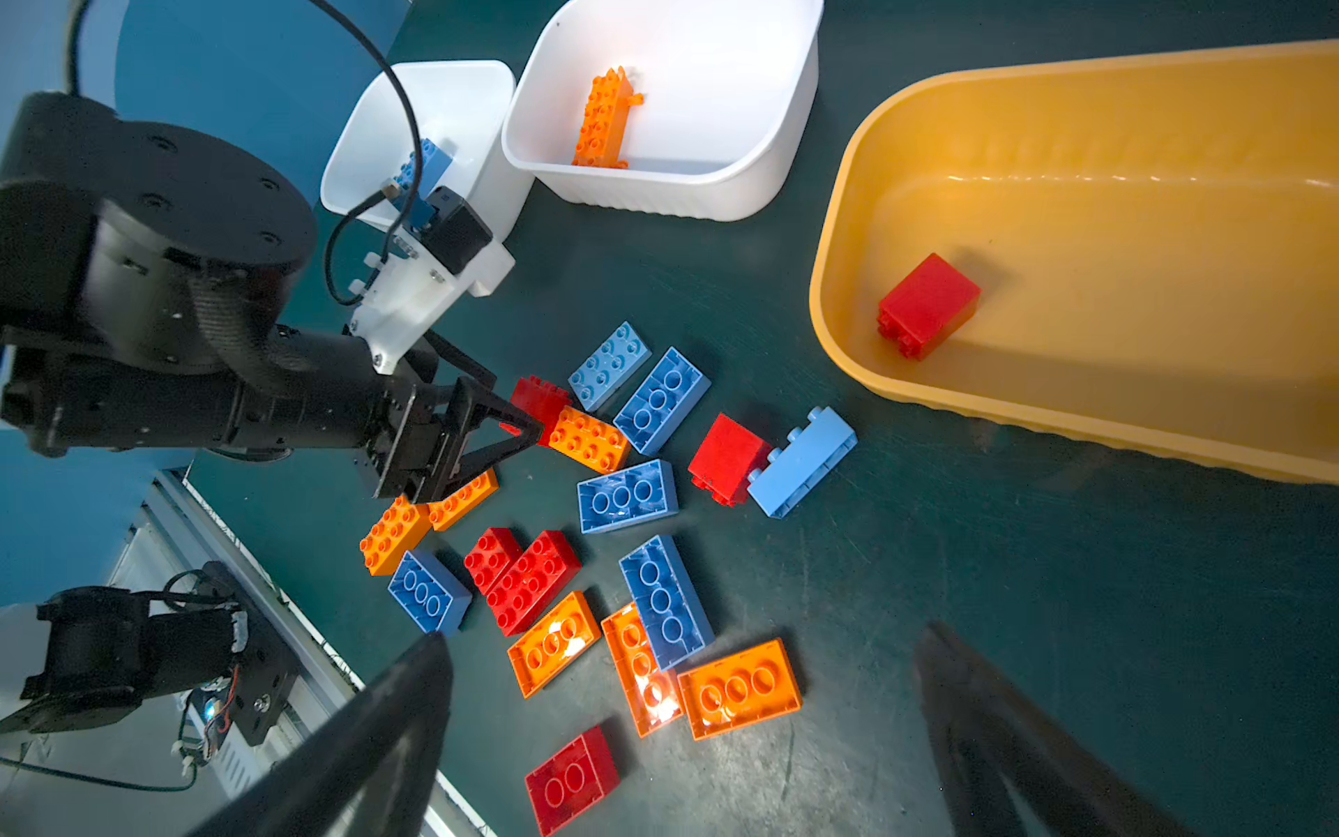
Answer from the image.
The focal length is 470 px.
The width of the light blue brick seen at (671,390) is 4.0 centimetres.
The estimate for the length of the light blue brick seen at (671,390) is 6.6 centimetres.
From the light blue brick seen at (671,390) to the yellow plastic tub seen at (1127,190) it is 27.6 centimetres.
